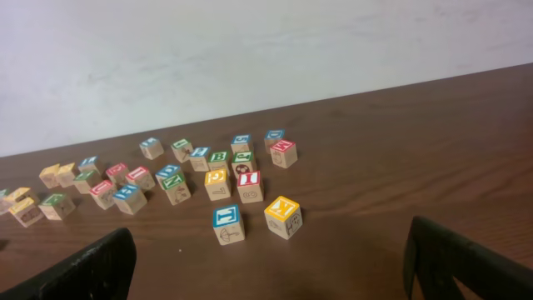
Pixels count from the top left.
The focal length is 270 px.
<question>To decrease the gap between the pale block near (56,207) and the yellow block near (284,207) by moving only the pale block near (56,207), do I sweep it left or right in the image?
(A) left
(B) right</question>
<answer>B</answer>
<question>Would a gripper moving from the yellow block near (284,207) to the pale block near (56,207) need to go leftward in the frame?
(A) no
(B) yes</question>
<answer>B</answer>
